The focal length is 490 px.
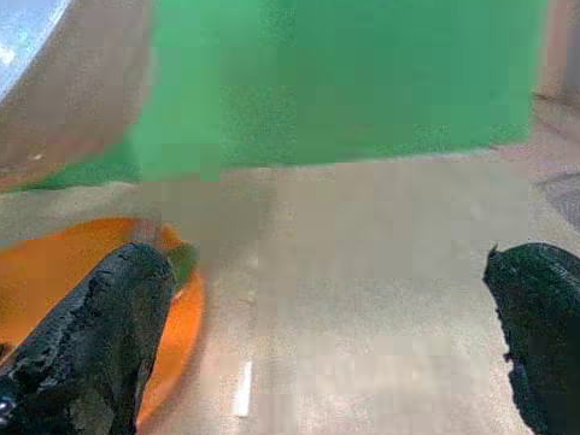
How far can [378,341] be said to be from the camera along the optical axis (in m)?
0.262

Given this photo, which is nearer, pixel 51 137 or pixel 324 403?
pixel 51 137

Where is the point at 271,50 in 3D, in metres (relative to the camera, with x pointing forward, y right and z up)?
(0.416, -0.015, 0.142)

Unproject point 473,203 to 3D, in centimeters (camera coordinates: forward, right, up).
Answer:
(37.5, 14.1, 1.1)

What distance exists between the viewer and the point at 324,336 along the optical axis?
0.268 meters

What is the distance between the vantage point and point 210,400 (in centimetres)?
23.9

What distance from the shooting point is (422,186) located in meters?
0.406

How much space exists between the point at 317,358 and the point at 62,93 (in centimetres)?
17.5

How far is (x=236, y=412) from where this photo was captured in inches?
9.13

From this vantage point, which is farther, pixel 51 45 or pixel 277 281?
pixel 277 281

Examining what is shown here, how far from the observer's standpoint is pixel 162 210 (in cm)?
41.9

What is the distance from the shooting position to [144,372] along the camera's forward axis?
8.4 cm

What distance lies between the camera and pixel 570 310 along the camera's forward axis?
7.3 cm

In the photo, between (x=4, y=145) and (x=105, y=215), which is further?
(x=105, y=215)

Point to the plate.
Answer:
(18, 304)

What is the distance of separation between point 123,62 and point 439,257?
0.233 metres

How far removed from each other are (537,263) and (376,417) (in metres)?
0.162

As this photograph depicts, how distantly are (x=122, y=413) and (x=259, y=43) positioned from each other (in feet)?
1.254

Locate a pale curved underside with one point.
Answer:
[25,58]
